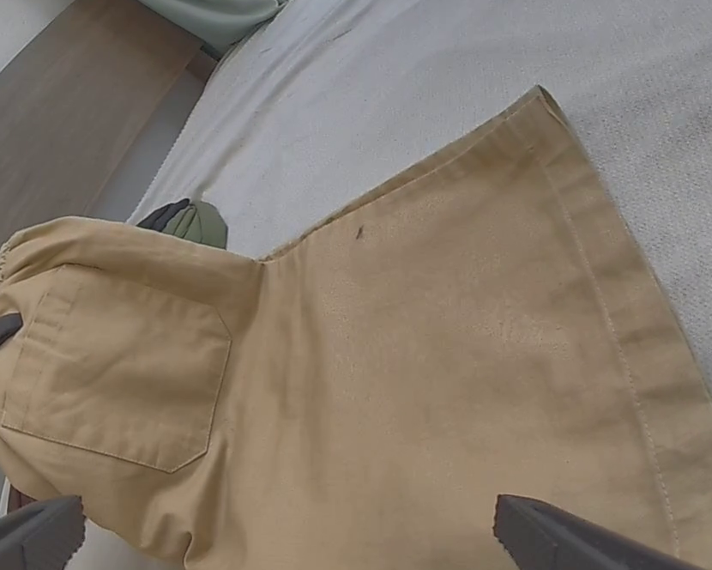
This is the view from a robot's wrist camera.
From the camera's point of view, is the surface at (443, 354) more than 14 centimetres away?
Yes.
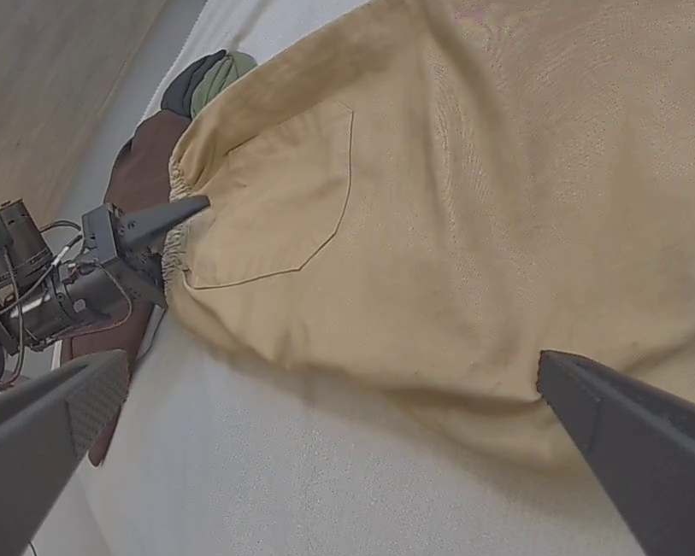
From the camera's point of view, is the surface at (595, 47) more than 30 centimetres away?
No.
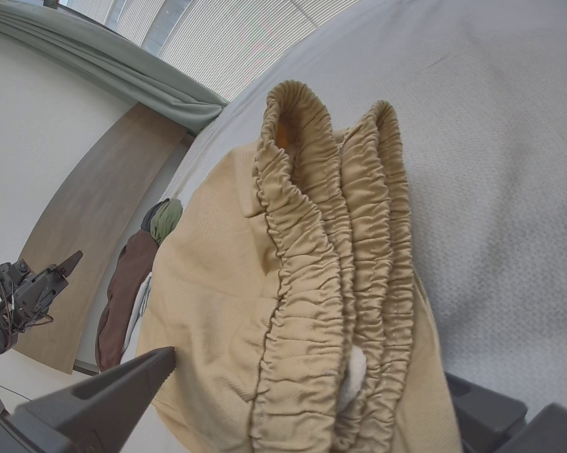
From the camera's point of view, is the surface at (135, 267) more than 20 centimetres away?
Yes.
